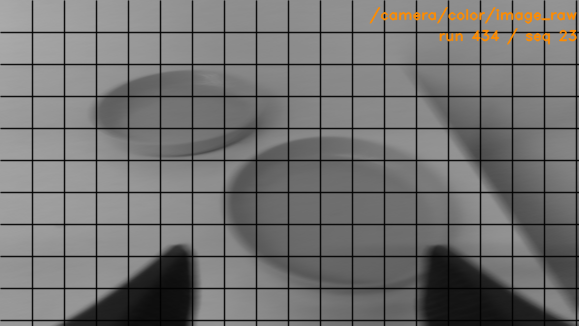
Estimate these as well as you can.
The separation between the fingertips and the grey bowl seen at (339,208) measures 23.3 cm.
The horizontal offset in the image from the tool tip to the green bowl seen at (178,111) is 14.0 cm to the left.
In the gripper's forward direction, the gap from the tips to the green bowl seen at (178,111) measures 38.2 cm.
